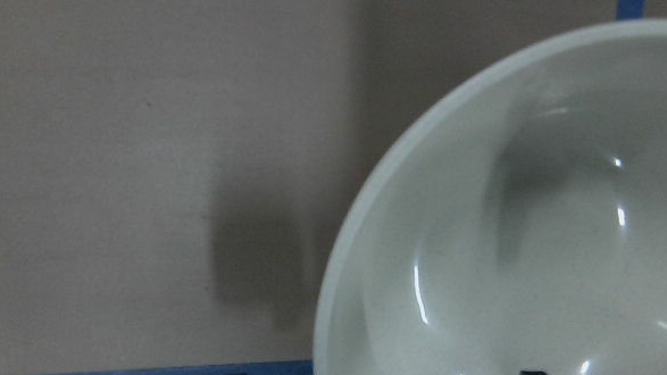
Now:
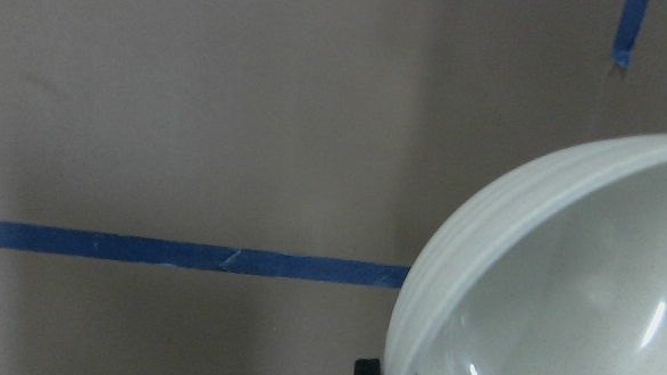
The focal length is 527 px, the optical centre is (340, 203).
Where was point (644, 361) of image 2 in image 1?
out of view
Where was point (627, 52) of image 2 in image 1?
out of view
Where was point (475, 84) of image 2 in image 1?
out of view
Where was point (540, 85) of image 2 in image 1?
out of view
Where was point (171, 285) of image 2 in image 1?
out of view
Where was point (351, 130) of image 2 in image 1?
out of view
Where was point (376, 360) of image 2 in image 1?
on the gripper
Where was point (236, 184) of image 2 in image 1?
out of view
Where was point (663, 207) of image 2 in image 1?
out of view
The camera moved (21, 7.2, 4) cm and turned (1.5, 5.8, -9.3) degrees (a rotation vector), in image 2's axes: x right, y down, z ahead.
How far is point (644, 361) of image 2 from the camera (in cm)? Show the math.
In image 1: out of view, so can't triangulate
Depth by eye ~ 20.5 cm
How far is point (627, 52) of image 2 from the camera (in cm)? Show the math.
In image 1: out of view, so can't triangulate
Depth by eye ~ 20.5 cm
